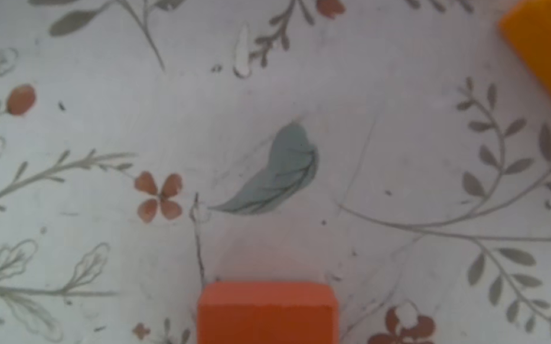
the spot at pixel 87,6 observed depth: 0.093 m
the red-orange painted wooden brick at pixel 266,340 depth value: 0.080 m
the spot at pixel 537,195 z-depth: 0.096 m
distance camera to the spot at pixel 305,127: 0.095 m
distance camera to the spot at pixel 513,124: 0.096 m
